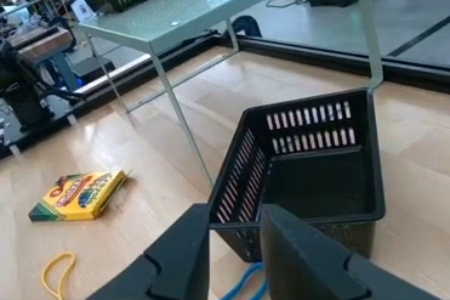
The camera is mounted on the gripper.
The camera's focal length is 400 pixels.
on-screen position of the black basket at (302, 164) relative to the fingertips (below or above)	above
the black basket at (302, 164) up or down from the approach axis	down
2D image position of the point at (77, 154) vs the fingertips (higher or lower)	higher
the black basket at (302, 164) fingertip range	26.3 centimetres
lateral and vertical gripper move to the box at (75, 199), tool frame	15.2 centimetres to the left, 14.5 centimetres down
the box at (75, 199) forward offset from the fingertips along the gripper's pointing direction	29.8 centimetres
